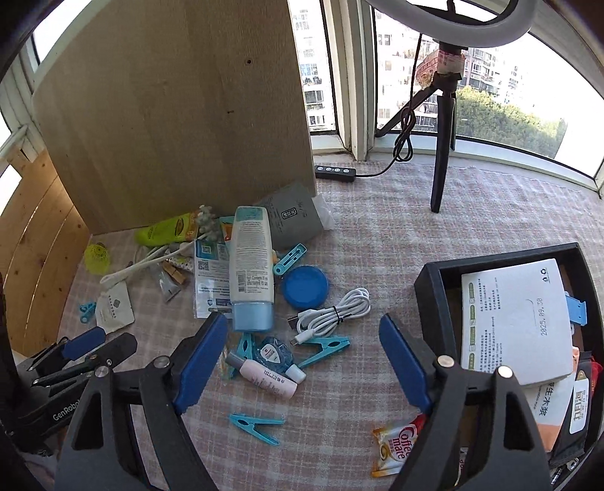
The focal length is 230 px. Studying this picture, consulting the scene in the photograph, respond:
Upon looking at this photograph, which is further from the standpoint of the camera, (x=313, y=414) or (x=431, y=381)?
(x=313, y=414)

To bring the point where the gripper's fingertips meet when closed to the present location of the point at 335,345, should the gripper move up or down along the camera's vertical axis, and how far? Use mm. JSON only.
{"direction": "down", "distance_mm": 56}

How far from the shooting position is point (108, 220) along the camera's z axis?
358 mm

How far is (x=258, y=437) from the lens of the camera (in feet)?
0.548

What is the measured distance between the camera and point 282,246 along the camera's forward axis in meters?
0.281

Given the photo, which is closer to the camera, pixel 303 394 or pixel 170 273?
pixel 303 394

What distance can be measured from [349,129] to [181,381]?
379 millimetres

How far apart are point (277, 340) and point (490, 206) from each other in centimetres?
36.4

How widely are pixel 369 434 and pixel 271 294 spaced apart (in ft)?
0.570

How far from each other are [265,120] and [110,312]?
13.87 inches

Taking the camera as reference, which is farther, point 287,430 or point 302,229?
point 302,229

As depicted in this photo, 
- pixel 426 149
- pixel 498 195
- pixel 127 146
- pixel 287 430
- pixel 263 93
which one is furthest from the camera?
pixel 426 149

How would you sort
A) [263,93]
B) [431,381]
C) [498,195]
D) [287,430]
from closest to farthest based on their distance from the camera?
[431,381] → [287,430] → [263,93] → [498,195]

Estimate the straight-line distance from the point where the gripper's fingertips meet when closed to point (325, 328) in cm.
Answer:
9.9

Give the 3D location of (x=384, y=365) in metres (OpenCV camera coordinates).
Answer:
(0.080, 0.112, 0.200)

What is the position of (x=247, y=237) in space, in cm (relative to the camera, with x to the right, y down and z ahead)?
(-5.8, -1.5, 24.2)

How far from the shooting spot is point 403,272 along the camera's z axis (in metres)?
0.248

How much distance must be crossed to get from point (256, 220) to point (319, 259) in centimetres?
8.7

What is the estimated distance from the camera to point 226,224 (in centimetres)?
31.2

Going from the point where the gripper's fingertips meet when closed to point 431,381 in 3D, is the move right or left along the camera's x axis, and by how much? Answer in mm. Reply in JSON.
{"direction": "right", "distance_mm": 44}

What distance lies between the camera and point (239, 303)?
21.9 cm

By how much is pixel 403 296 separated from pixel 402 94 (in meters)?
0.315

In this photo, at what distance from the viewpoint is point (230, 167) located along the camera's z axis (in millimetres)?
274

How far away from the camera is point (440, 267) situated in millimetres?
194

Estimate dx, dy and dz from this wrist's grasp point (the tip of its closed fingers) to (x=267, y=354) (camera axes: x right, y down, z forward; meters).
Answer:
(-0.036, 0.063, 0.078)

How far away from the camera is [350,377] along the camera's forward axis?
19.9cm

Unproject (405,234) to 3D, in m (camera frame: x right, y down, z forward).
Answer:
(0.129, -0.021, 0.273)
